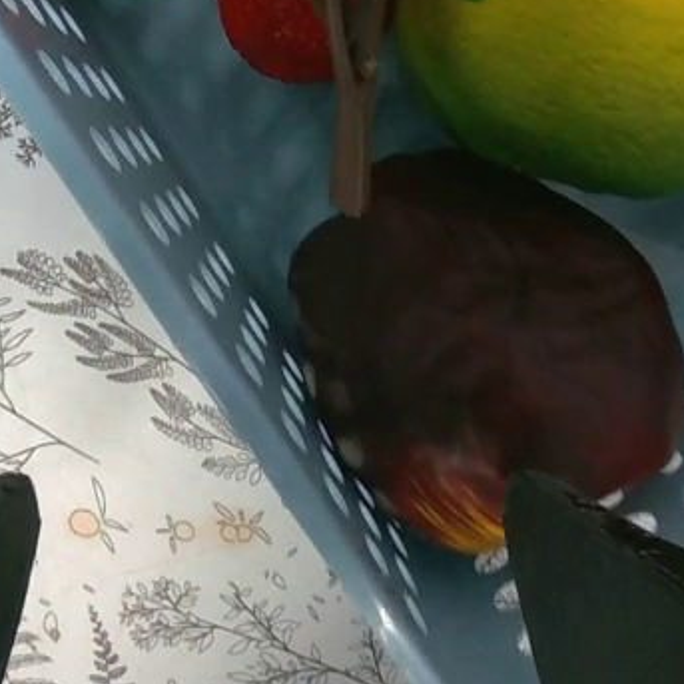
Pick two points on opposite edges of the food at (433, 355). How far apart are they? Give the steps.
Physical span ≈ 6.8 cm
Edges: (319, 408), (642, 260)
Span in pixels = sqrt((642 - 319)^2 + (408 - 260)^2) = 355 px
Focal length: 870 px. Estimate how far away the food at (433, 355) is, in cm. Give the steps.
Distance from the camera = focal length * physical span / span in pixels = 870 * 6.8 / 355 = 16.7 cm
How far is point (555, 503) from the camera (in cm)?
12.2
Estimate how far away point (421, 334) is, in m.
0.161
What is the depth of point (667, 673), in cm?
8.6
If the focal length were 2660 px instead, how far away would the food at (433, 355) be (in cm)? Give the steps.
Distance from the camera = focal length * physical span / span in pixels = 2660 * 6.8 / 355 = 51.0 cm
